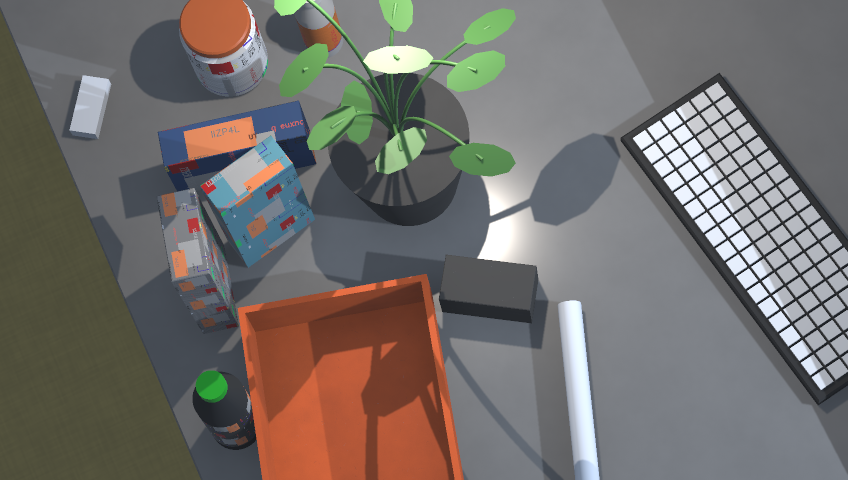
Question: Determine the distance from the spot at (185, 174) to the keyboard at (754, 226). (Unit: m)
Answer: 0.61 meters

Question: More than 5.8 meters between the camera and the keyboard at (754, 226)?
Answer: no

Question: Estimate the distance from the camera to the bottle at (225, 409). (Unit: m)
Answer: 2.55 meters

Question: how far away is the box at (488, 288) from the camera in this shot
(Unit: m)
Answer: 2.66 meters

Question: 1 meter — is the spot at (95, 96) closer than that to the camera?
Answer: no

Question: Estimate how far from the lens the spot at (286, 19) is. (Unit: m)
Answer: 2.82 meters

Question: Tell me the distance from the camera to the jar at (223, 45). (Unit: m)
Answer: 2.69 meters

